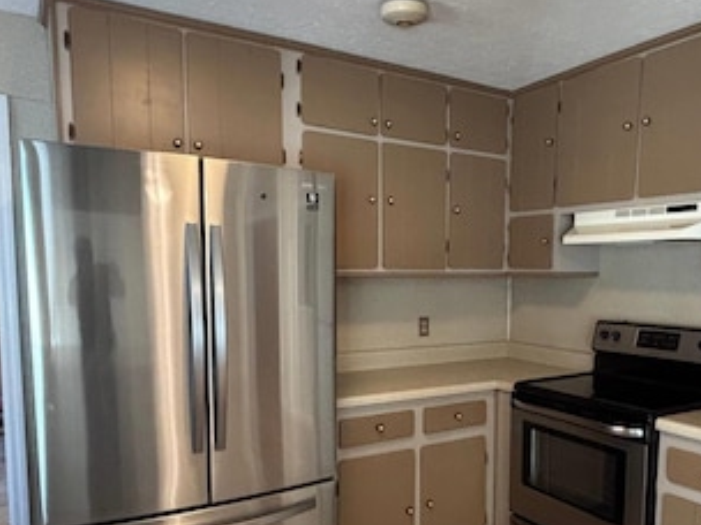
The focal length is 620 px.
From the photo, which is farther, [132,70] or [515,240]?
[515,240]

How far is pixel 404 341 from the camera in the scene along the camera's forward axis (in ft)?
11.4

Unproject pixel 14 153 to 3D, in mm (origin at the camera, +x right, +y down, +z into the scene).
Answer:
(-1317, -412, 2793)

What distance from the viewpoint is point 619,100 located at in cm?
276

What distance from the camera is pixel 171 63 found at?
2675mm

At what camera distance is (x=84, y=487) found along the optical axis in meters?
1.94

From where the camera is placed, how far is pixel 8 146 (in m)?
2.78

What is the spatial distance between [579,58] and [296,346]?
190cm

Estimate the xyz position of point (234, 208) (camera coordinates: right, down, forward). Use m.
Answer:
(-0.36, -0.16, 2.14)

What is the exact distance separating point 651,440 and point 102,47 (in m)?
2.53

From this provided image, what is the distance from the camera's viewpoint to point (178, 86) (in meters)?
2.68

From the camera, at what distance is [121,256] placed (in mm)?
1995

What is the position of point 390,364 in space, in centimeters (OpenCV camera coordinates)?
(25, 59, 343)

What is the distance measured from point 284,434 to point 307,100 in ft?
4.97

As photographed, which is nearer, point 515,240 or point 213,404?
point 213,404

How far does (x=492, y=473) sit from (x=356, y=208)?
4.90 ft

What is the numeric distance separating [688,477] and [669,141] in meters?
1.37

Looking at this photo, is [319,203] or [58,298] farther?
[319,203]

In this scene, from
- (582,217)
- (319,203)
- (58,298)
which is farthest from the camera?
(582,217)

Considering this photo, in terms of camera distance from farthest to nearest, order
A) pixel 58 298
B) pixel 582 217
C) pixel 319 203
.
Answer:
pixel 582 217, pixel 319 203, pixel 58 298

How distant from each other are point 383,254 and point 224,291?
1.15 m

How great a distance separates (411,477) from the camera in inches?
109

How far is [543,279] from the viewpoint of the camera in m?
3.55
